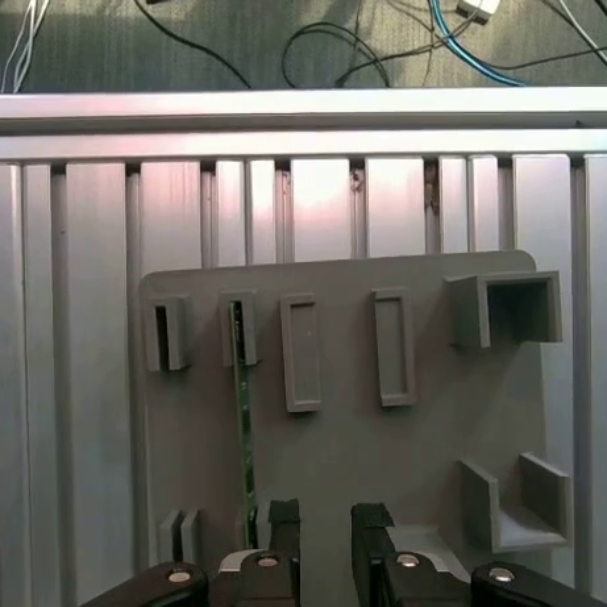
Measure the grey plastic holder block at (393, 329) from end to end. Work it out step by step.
Physical size ~ 5.7 cm
Endpoints: (391, 289), (399, 404)
Size in pixels = sqrt((399 - 391)**2 + (404 - 289)**2) = 115 px
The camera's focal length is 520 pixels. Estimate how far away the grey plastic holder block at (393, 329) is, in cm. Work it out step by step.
Depth = focal length * physical size / size in pixels = 520 * 5.7 / 115 = 25.8 cm
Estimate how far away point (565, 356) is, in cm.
27.9
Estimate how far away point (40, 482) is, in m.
0.276
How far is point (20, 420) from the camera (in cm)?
27.6
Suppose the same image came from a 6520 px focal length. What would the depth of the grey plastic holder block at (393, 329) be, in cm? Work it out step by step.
Depth = focal length * physical size / size in pixels = 6520 * 5.7 / 115 = 323.2 cm
